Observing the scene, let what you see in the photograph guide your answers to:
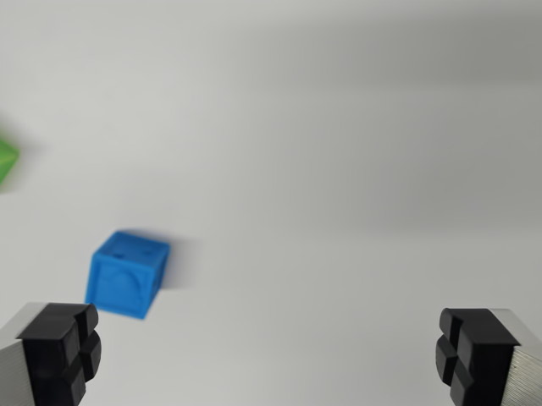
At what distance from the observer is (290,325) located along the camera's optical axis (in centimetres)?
45.0

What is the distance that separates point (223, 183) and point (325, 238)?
112mm

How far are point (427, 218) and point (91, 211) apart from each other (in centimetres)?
32.0

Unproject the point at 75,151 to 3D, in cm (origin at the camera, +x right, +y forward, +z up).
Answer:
(-18.3, 39.1, 4.8)

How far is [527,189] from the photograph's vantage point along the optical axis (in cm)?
40.3

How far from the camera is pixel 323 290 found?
0.44 metres

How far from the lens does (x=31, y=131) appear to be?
0.39m

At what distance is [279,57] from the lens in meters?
0.37

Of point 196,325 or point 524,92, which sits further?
point 196,325

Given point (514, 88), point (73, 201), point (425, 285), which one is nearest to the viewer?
point (514, 88)

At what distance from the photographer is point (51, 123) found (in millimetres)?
383

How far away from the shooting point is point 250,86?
37.3 cm

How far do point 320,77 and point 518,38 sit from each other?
168 millimetres

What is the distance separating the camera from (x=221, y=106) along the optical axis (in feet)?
1.24

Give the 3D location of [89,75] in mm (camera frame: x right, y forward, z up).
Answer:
(-161, 370, 110)

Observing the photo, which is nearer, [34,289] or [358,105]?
[358,105]

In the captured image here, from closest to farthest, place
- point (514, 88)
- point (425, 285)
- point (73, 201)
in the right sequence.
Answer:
point (514, 88), point (73, 201), point (425, 285)

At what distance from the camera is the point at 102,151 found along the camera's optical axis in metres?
0.39

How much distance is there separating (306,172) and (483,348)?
31.3cm

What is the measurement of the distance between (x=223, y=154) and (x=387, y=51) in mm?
168

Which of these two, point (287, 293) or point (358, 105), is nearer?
point (358, 105)

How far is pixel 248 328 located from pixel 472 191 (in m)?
0.26

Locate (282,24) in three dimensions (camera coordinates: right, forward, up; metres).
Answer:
(0.004, 0.357, 0.150)
